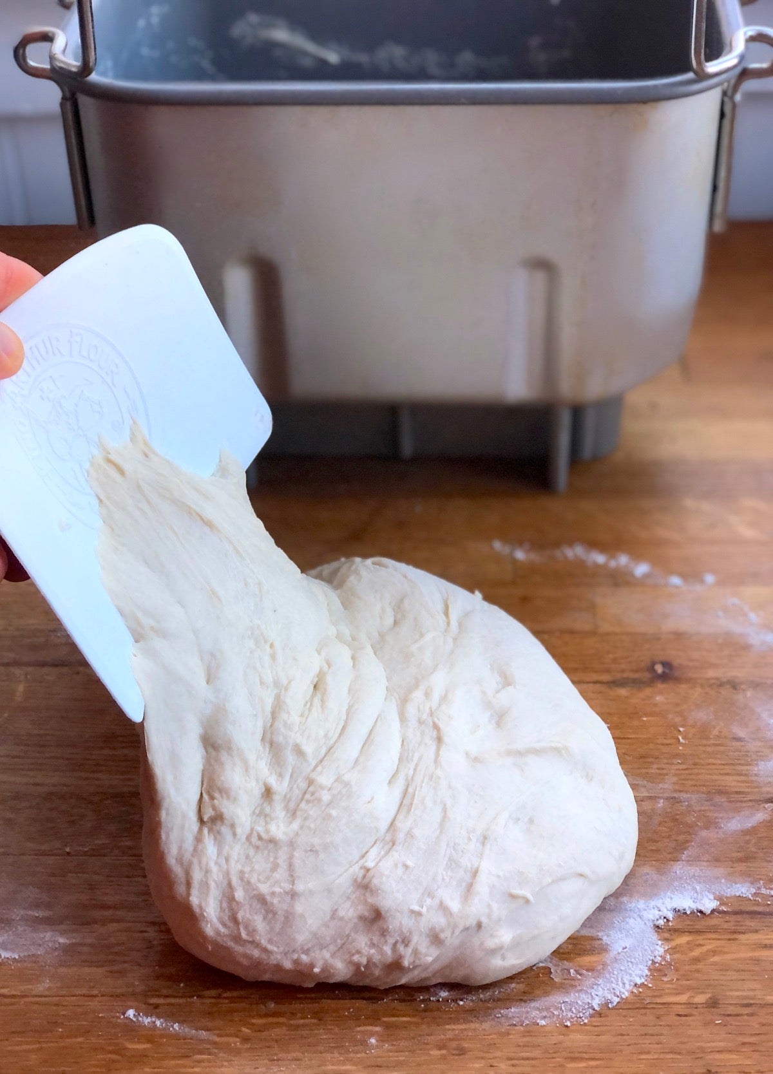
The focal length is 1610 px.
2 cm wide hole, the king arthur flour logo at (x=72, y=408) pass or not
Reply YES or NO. NO.
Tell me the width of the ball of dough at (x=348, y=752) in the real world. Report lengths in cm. 13.5 cm wide.
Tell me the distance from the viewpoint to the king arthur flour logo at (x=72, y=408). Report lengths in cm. It's roughly 45.6 cm from the lens.
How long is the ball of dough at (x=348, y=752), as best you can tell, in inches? About 7.7 in.
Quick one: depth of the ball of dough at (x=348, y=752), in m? The camera is 0.483 m from the ball of dough at (x=348, y=752).
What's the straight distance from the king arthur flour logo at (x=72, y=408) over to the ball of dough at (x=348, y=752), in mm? It's about 130 mm.
